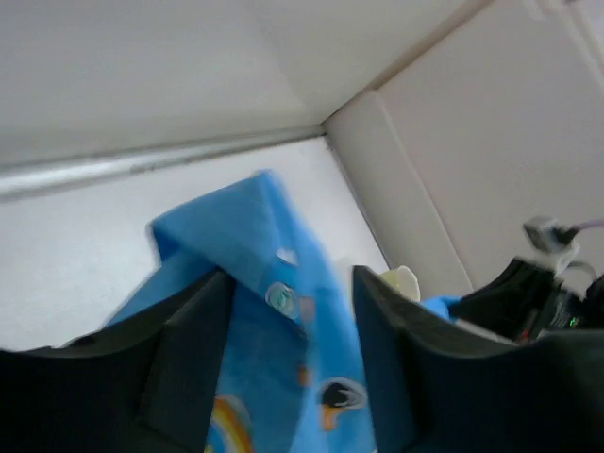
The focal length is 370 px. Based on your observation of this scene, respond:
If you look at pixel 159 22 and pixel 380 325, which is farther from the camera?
pixel 159 22

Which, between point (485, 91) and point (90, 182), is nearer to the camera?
point (90, 182)

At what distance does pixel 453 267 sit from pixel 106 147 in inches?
30.27

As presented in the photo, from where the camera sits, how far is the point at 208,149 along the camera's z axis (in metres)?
0.624

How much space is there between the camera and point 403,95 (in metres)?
0.833

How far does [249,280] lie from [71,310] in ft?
1.169

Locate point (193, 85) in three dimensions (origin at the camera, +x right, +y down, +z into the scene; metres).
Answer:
(-0.132, -0.174, 0.437)

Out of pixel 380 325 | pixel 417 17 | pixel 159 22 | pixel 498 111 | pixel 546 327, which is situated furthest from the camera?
pixel 498 111

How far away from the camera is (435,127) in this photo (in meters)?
0.816

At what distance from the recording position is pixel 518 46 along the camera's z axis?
2.247 feet

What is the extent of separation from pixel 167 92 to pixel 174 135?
13.7 centimetres

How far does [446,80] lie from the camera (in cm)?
77.2

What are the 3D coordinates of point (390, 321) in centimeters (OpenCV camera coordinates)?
(2.0, 2.1, 8.7)

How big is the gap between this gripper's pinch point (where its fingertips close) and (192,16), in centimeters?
28.1

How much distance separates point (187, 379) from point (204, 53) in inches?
14.72

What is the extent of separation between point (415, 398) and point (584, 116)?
2.649 ft

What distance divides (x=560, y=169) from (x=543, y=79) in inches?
6.80

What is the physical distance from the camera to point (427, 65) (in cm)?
78.4

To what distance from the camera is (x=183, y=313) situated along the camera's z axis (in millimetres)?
94

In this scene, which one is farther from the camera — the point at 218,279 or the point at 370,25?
the point at 370,25

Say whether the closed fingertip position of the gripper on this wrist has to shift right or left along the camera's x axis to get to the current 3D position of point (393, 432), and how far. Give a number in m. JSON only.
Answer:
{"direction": "right", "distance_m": 0.027}

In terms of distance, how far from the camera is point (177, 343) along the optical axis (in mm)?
89

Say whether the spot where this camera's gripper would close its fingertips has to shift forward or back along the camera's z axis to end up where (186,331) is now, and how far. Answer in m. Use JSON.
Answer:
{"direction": "back", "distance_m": 0.054}

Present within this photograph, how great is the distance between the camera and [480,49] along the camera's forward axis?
2.361 feet

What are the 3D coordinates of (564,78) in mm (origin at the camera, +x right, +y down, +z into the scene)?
(473, -278, 663)

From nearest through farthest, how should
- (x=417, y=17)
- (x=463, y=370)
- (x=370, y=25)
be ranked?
(x=463, y=370)
(x=370, y=25)
(x=417, y=17)

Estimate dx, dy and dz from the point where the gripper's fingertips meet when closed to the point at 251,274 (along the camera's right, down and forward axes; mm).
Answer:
(-14, -1, -14)
